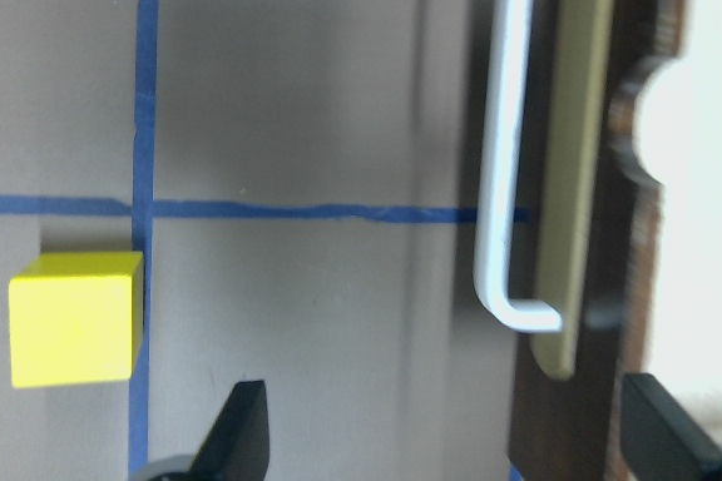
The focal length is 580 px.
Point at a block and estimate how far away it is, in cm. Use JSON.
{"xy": [74, 302], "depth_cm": 27.8}
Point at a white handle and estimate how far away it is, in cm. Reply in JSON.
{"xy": [537, 321], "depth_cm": 30.3}
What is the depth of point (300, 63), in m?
0.345
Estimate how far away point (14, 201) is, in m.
0.307
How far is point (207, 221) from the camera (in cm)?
34.0
